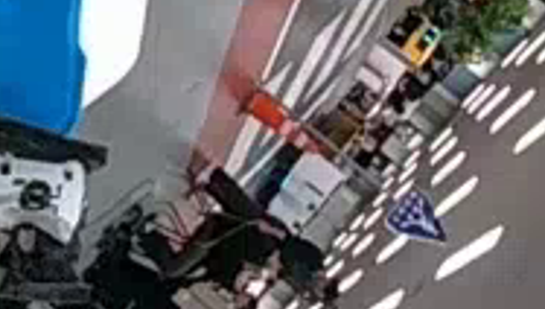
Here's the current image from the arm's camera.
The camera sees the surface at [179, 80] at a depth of 362 cm.
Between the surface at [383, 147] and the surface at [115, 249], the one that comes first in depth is the surface at [115, 249].
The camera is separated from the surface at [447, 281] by 597 cm.
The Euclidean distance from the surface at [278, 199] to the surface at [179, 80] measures 577 cm.
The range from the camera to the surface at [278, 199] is 925 cm.
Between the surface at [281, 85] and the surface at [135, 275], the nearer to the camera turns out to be the surface at [135, 275].
